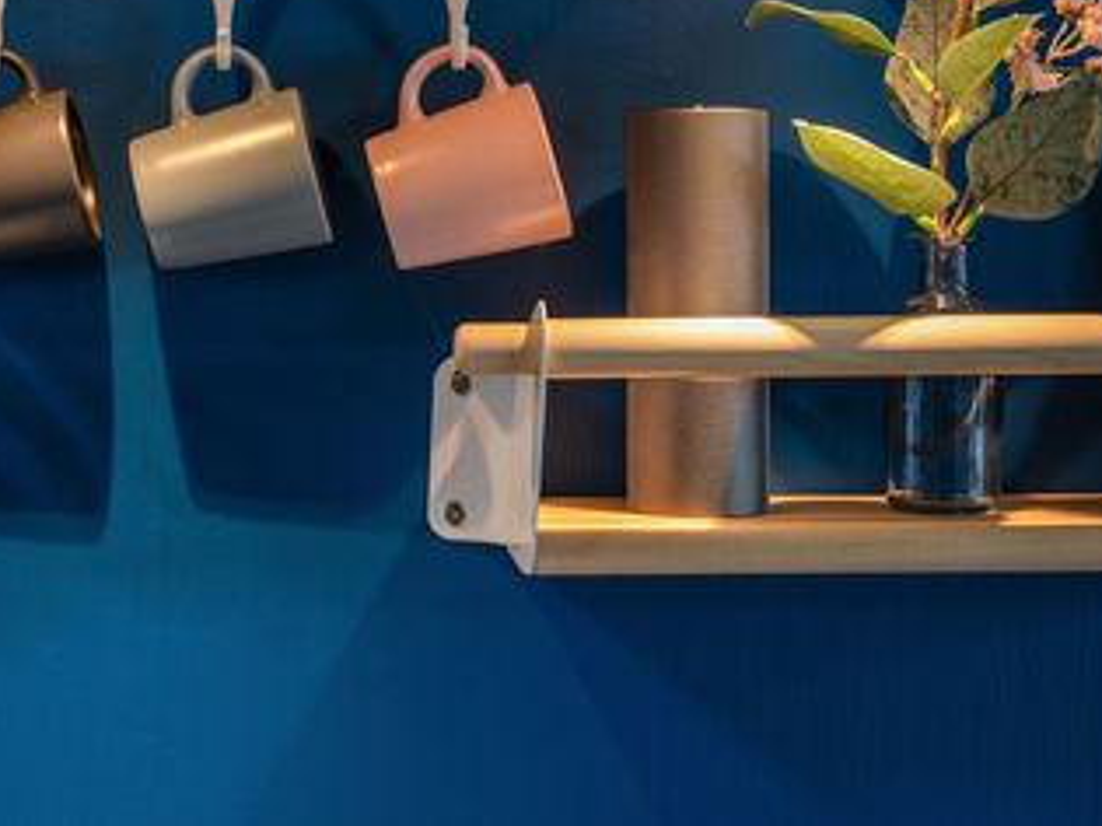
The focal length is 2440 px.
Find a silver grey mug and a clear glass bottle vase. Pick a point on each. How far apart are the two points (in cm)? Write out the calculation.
Silver grey mug: pixel (229, 176), depth ≈ 104.4 cm
Clear glass bottle vase: pixel (946, 407), depth ≈ 103.8 cm
Difference in the image plane ≈ 32.0 cm
Depth difference = 104.4 - 103.8 = 0.6 cm
Total distance = sqrt(difference in the image plane^2 + depth difference^2) = sqrt(32.0^2 + 0.6^2) = 32.0 cm
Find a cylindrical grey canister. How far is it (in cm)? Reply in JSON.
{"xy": [697, 281], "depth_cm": 105.1}
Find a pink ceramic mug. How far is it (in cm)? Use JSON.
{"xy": [467, 173], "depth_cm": 103.7}
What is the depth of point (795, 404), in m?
1.11
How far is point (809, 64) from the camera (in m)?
1.11
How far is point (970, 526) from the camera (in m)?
1.01
